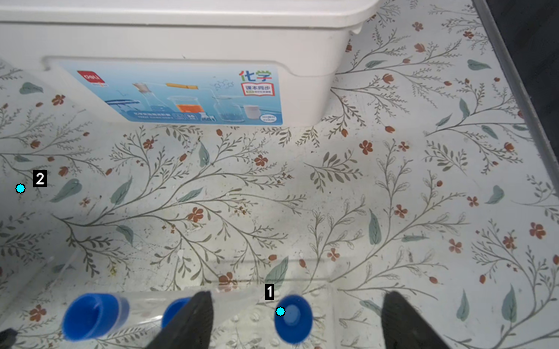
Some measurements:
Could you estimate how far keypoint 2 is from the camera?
~0.308 m
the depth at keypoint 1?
~0.102 m
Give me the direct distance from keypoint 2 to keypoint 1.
~0.358 m
